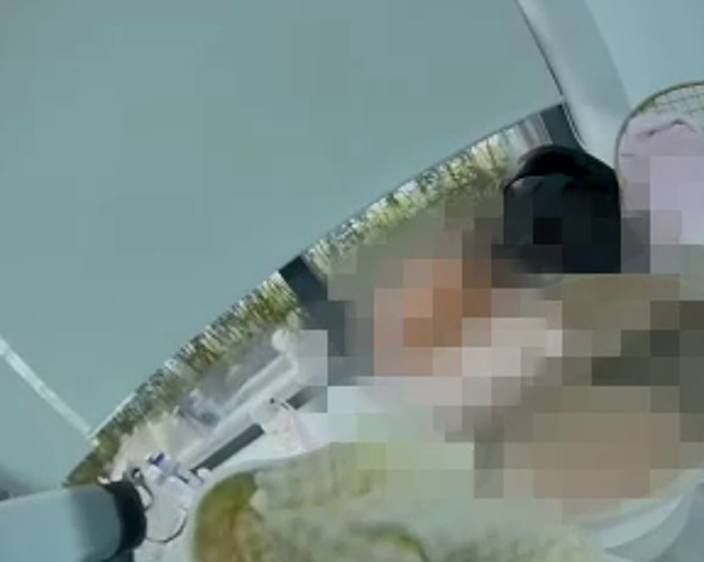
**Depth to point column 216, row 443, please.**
Approximately 1230 millimeters

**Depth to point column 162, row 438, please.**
Approximately 1383 millimeters

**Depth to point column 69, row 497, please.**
Approximately 93 millimeters

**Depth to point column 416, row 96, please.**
Approximately 966 millimeters

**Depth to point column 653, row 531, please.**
Approximately 404 millimeters

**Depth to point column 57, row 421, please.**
Approximately 1005 millimeters

